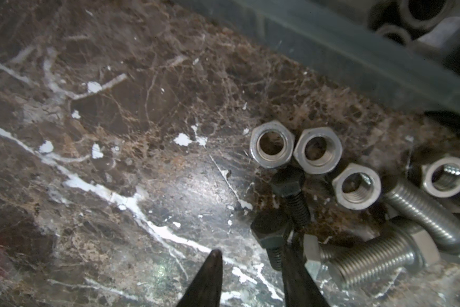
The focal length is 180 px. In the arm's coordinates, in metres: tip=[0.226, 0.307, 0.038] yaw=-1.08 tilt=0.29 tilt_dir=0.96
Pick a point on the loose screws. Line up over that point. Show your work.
Loose screws: pixel (421, 208)
Going straight down, the gripper lands at: (256, 227)
Offset right in the image ≈ 0.088 m
Offset up in the image ≈ 0.025 m
Image right, in the arm's axes = (cos(yaw), sin(yaw)) = (cos(-1.08), sin(-1.08)) = (0.471, -0.882)
Image up, in the arm's axes = (-sin(yaw), cos(yaw)) = (0.882, 0.471)
Move = offset right × image right + offset up × image up = 0.088 × (0.471, -0.882) + 0.025 × (0.882, 0.471) = (0.063, -0.066) m
Target = tip + move = (0.226, 0.307) + (0.063, -0.066) = (0.289, 0.241) m
Length of the move = √(0.063² + (-0.066)²) = 0.091 m
Lined up to begin with (within 0.02 m)? 0.091 ≥ 0.02, so no
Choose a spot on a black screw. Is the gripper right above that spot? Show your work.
Black screw: pixel (269, 233)
Going straight down, the gripper lands at: (256, 227)
Offset right in the image ≈ 0.010 m
Offset up in the image ≈ 0.010 m (measured parallel to the ground, though from here the point appears below the landing spot)
Image right, in the arm's axes = (cos(yaw), sin(yaw)) = (cos(-1.08), sin(-1.08)) = (0.471, -0.882)
Image up, in the arm's axes = (-sin(yaw), cos(yaw)) = (0.882, 0.471)
Move = offset right × image right + offset up × image up = 0.010 × (0.471, -0.882) + 0.010 × (0.882, 0.471) = (0.014, -0.004) m
Target = tip + move = (0.226, 0.307) + (0.014, -0.004) = (0.240, 0.303) m
Length of the move = √(0.014² + (-0.004)²) = 0.015 m
Lined up (within 0.02 m)? 0.015 < 0.02, so yes
